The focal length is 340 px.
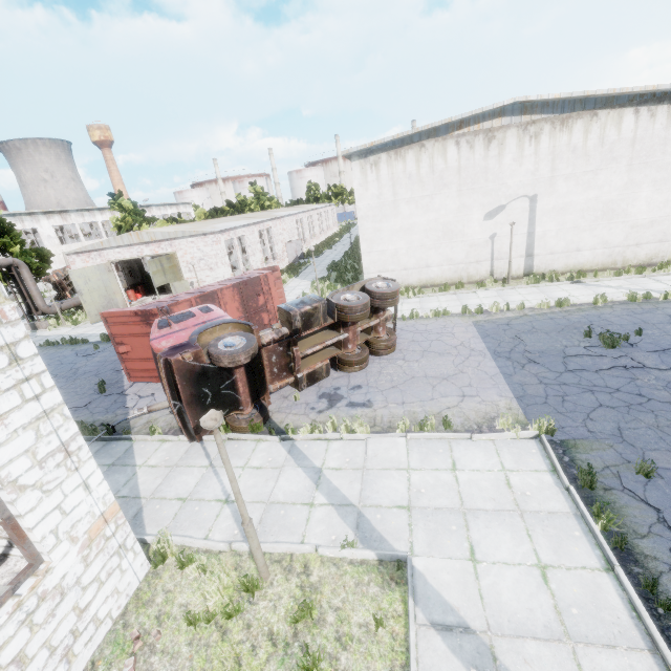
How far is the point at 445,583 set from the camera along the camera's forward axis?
5258 mm

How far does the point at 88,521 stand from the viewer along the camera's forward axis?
204 inches

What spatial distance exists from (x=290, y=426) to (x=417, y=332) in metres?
7.72

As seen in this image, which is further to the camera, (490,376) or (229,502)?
(490,376)

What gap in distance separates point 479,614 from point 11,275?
33.3 metres

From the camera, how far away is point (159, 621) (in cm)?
540

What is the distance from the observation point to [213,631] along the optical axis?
516 centimetres

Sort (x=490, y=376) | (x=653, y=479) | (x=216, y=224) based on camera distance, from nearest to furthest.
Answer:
(x=653, y=479), (x=490, y=376), (x=216, y=224)

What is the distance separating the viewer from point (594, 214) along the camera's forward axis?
57.9ft

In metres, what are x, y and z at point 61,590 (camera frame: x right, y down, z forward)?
(-3.85, 3.59, 4.71)

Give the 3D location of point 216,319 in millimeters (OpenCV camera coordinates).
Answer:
(-3544, -484, 9992)

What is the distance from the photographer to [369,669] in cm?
448

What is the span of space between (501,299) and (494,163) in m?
7.20

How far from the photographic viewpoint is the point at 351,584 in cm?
549

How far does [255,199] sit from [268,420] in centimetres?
6955

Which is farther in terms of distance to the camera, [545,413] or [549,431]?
[545,413]

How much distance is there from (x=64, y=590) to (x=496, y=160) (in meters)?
21.7

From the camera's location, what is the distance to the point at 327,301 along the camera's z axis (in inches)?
446

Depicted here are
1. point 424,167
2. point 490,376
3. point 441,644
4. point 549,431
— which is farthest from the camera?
point 424,167

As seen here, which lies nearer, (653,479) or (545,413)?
(653,479)

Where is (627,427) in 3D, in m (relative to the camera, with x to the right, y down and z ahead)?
(6.77, 2.13, 7.78)

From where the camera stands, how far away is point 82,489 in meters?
5.11

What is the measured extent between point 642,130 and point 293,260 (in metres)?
28.2
